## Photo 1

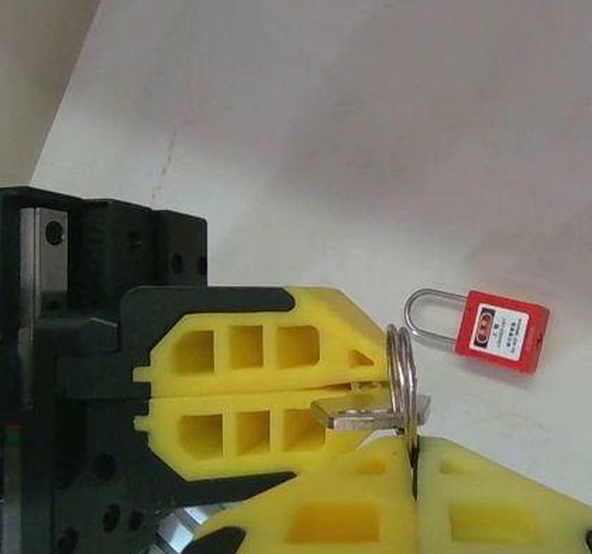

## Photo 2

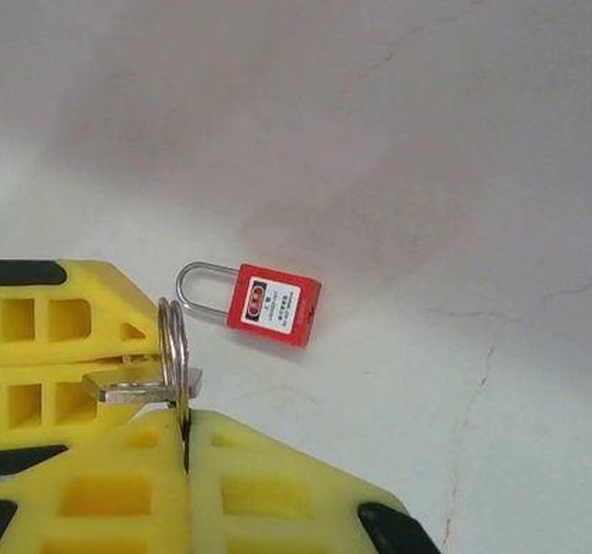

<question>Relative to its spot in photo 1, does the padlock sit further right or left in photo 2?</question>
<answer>Left</answer>
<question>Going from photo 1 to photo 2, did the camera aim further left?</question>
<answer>No</answer>
